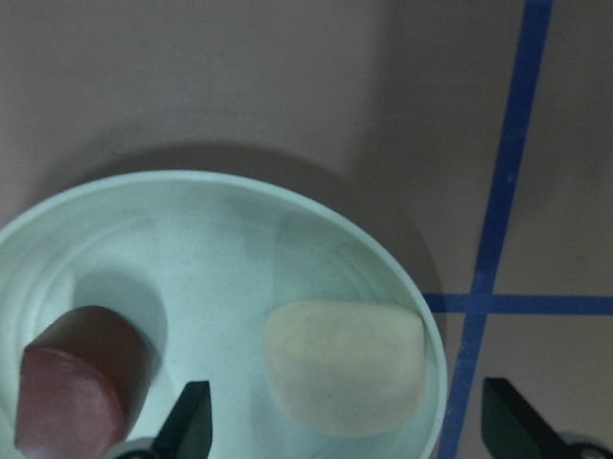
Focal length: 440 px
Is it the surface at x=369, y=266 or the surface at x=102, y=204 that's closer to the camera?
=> The surface at x=102, y=204
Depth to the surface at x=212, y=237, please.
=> 7 inches
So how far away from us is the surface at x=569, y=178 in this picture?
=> 7 inches
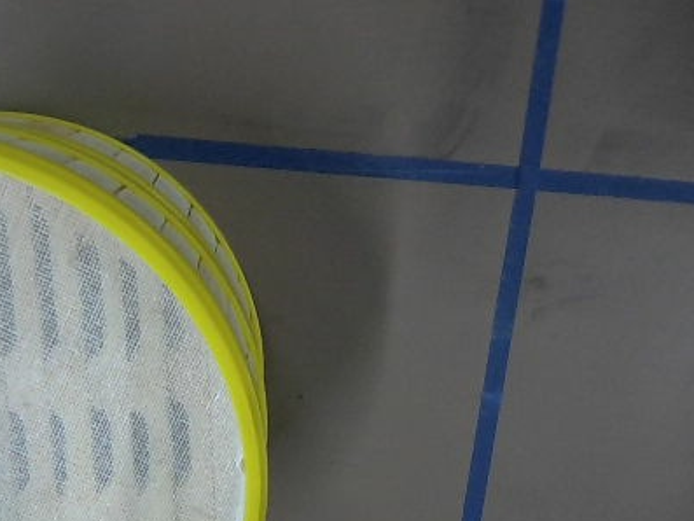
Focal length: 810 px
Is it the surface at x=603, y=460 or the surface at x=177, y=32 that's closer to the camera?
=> The surface at x=177, y=32
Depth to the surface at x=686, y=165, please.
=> 15 inches
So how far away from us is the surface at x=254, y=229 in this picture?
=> 14 inches
